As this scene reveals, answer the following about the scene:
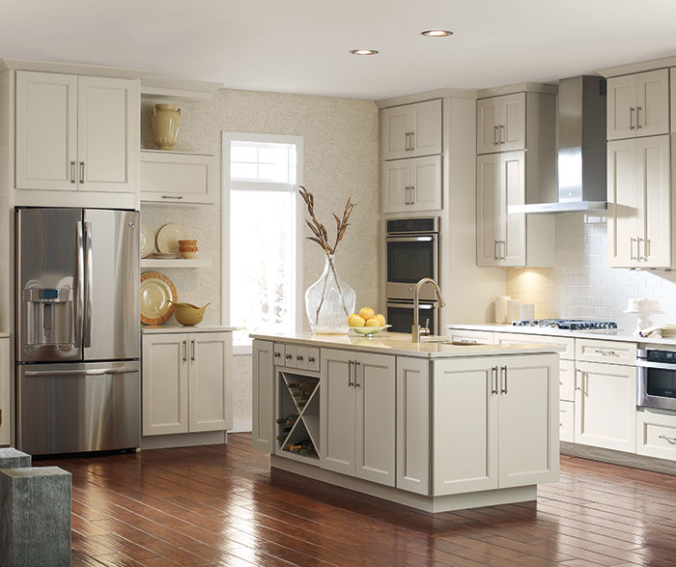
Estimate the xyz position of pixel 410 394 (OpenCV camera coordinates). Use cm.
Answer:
(38, 58, 496)

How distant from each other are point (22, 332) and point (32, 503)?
2.72 m

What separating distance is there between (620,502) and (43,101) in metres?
4.52

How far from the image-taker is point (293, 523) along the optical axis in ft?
15.6

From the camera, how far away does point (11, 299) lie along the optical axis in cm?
649

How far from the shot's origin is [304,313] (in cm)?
808

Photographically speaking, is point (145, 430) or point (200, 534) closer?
point (200, 534)

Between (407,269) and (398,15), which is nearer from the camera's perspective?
(398,15)

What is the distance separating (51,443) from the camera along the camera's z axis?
6504 millimetres

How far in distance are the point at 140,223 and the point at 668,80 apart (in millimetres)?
3856

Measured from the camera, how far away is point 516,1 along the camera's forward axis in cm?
514

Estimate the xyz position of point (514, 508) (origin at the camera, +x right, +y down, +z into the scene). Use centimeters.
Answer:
(94, 120, 509)

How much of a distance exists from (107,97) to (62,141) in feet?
1.50

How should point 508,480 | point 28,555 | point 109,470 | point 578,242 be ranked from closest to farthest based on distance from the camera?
point 28,555
point 508,480
point 109,470
point 578,242

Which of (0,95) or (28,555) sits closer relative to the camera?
(28,555)

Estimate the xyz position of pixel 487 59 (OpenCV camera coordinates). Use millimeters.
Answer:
(1027, -1543, 6582)

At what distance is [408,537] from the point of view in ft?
14.8

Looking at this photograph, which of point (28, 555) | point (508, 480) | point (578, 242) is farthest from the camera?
point (578, 242)

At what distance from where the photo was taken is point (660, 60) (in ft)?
21.3

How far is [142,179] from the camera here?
710 centimetres

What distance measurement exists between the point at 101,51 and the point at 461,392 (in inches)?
131

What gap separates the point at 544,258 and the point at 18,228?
13.0 feet

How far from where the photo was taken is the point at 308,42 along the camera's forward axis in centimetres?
608
